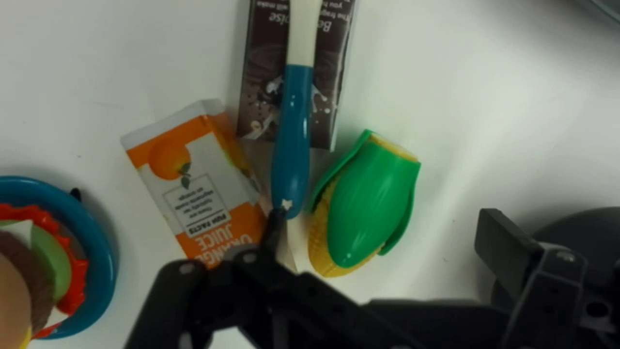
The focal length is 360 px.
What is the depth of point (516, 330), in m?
0.075
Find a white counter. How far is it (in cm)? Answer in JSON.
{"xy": [460, 111], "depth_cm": 18.6}
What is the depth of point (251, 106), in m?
0.161
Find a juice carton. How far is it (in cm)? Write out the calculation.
Position in the image: (193, 189)
Edges: (157, 206), (247, 164)
Span in pixels = √((247 − 157)² + (206 − 164)²) = 99 px
Actual span ≈ 4.1 cm
Distance from the camera = focal length × actual span ÷ span in pixels = 360 × 4.1 ÷ 99 = 14.9 cm
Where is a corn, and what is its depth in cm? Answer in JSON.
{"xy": [370, 209], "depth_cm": 14.4}
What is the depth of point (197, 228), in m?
0.148
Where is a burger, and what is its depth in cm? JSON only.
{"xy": [20, 271], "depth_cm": 15.8}
